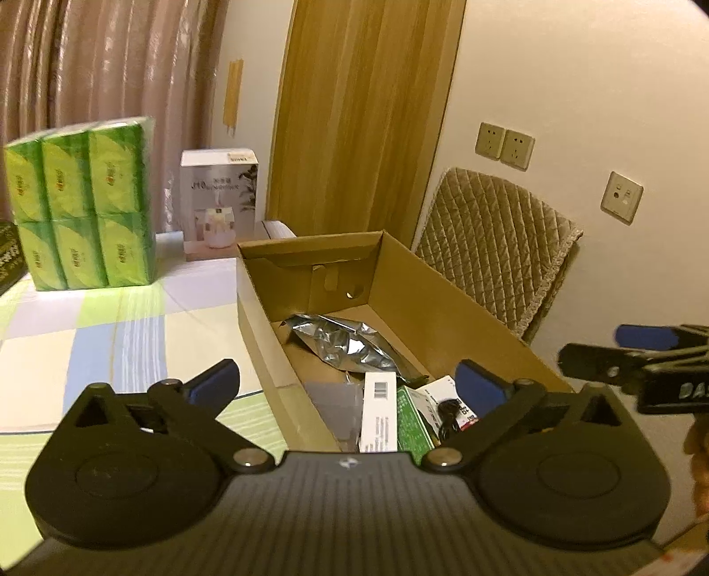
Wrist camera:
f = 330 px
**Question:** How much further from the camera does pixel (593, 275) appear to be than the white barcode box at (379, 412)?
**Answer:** 351 millimeters

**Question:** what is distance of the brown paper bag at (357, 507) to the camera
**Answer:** I can't answer that: there isn't a brown paper bag in the photo.

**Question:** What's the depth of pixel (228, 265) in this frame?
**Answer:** 565 millimeters

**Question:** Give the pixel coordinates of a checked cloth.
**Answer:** (111, 337)

